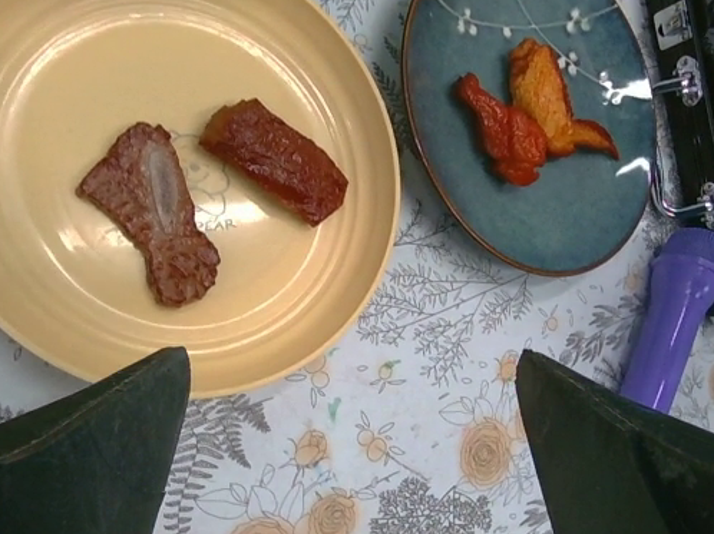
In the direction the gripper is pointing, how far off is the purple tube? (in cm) 18.3 cm
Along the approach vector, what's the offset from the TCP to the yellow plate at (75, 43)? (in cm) 15.4 cm
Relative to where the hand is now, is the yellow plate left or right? Left
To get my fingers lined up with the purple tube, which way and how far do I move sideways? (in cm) Right: 23.2 cm
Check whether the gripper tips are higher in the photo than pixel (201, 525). Yes
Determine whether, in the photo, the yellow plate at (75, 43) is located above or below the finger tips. Above
